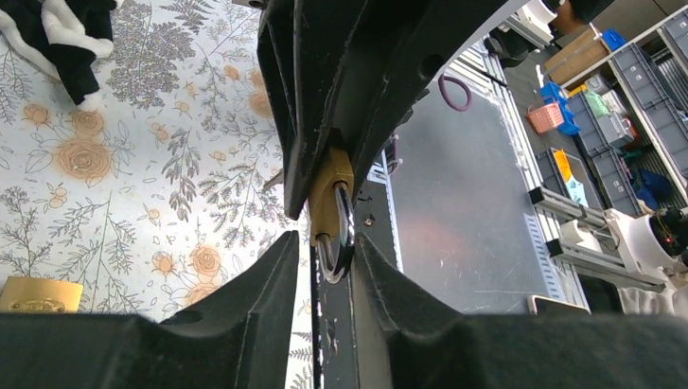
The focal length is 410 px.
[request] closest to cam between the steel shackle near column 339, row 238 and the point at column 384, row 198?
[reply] The steel shackle near column 339, row 238 is closer.
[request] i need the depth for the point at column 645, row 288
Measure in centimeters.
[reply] 97.2 cm or so.
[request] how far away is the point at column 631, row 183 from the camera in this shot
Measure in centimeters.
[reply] Looks like 338.8 cm.
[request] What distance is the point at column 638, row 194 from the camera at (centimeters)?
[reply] That's 331.7 cm.
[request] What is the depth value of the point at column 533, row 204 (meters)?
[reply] Depth: 0.815 m.
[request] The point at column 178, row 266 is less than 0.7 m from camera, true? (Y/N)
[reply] Y.
